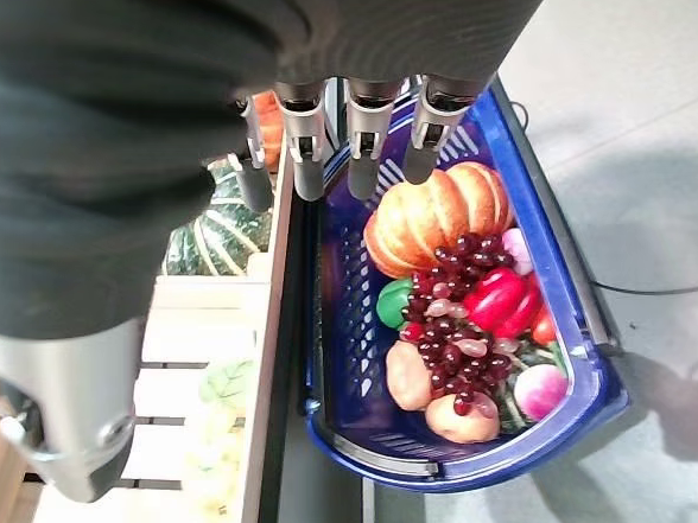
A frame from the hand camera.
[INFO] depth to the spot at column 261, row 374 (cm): 37.0
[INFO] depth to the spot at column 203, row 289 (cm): 43.9
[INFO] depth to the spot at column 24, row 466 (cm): 45.5
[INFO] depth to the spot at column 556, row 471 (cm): 56.9
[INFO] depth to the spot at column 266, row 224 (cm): 49.1
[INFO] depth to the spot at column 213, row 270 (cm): 47.0
